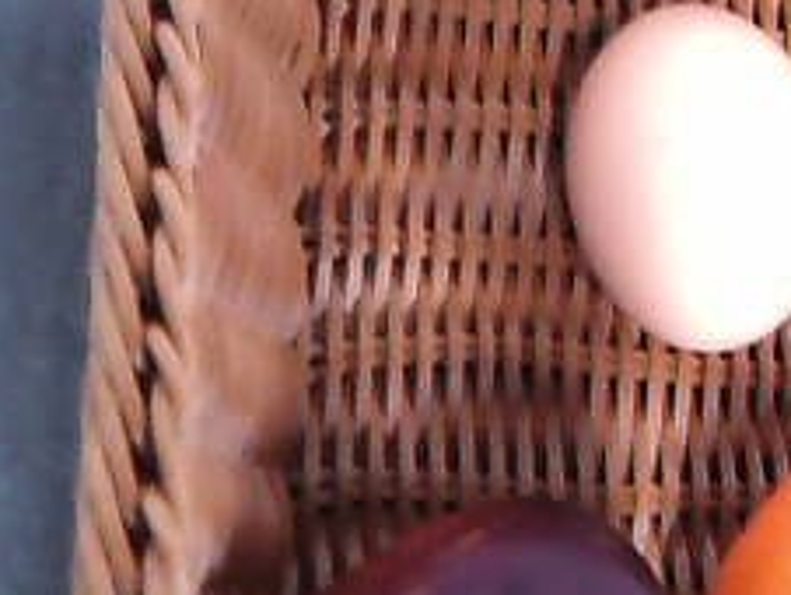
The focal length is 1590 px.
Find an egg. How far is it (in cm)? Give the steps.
Pixel: (694, 124)
Opposite edges: (698, 8), (698, 348)
Apparent size = 348 - 8 = 340 px
True size ≈ 5.7 cm
Depth = focal length × true size / apparent size = 1590 × 5.7 / 340 = 26.7 cm
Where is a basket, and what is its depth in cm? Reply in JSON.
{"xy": [351, 334], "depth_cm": 27.1}
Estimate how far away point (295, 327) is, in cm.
26.1
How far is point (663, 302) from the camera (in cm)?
25.6
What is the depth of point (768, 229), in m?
0.253
